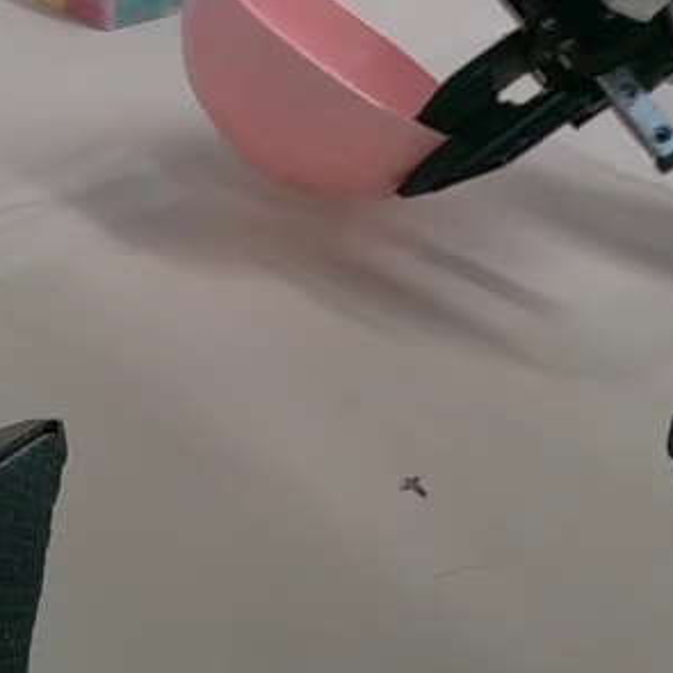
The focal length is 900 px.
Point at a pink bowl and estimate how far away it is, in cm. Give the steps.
Location: (304, 90)
Edges: (188, 3), (409, 169)
Size in the image = √((409 − 188)² + (169 − 3)²) = 276 px
Physical size ≈ 10.9 cm
Depth = focal length × physical size ÷ size in the image = 900 × 10.9 ÷ 276 = 35.5 cm
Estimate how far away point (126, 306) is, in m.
0.349
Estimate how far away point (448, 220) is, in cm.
41.0
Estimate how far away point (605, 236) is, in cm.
40.6
